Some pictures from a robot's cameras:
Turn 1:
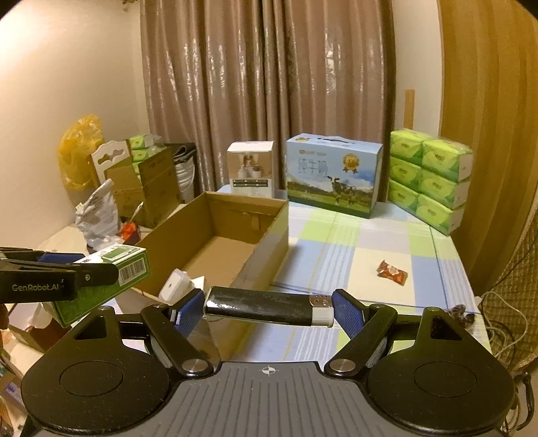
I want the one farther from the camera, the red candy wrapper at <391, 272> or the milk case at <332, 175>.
The milk case.
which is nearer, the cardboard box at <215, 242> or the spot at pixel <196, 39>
The cardboard box at <215, 242>.
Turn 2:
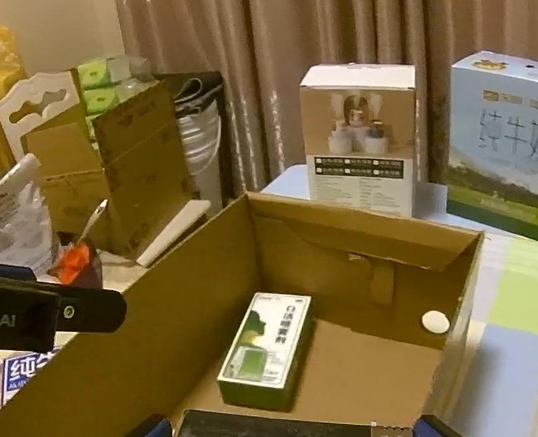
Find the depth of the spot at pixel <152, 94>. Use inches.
Approximately 51.4 inches.
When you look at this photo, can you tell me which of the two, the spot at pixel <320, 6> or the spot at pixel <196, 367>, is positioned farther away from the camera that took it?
The spot at pixel <320, 6>.
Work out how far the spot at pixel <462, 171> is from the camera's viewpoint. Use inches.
Approximately 22.4 inches.
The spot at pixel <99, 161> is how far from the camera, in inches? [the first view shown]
Approximately 49.5 inches.
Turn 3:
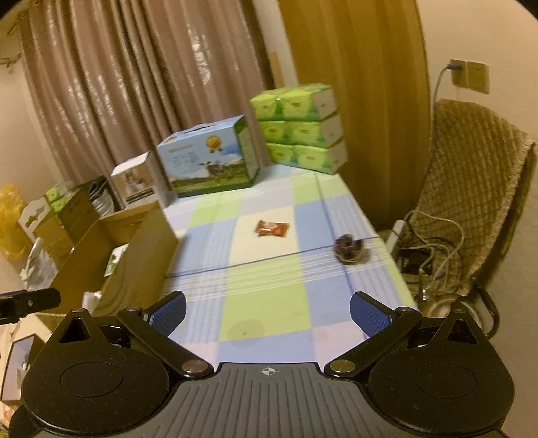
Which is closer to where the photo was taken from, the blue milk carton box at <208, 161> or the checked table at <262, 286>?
The checked table.
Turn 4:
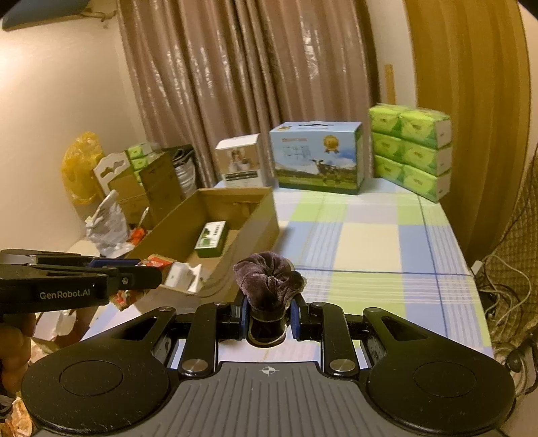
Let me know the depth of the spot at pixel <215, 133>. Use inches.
Approximately 68.0 inches.
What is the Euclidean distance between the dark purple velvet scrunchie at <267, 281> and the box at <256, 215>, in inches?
Approximately 15.2 inches.
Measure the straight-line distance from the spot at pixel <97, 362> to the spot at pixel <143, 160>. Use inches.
Approximately 66.5 inches.
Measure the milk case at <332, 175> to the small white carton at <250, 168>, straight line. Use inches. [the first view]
Approximately 9.6 inches.
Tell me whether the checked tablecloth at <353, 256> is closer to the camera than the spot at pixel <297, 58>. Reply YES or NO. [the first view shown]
YES.
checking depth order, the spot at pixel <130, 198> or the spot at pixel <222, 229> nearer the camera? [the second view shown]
The spot at pixel <222, 229>.
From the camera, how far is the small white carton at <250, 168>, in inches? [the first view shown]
Approximately 29.0 inches.
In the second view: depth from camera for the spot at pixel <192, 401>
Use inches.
Approximately 15.2 inches.
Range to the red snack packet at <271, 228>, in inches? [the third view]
Approximately 22.3 inches.
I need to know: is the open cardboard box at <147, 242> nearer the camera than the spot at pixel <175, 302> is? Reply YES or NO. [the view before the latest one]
NO.
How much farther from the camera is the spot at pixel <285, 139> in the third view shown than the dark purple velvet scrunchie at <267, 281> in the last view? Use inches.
24.9 inches.
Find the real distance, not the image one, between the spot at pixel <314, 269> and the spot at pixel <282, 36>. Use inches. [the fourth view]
Approximately 58.6 inches.
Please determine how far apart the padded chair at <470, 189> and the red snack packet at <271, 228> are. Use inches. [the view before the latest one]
Approximately 24.2 inches.
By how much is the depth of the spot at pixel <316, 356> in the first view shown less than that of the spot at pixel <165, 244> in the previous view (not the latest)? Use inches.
7.9 inches.
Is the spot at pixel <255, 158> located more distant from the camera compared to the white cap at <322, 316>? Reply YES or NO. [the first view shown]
YES.
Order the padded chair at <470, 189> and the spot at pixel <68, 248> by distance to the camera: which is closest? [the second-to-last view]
The padded chair at <470, 189>.
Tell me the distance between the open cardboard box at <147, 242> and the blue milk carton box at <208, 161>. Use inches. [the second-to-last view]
Approximately 13.6 inches.
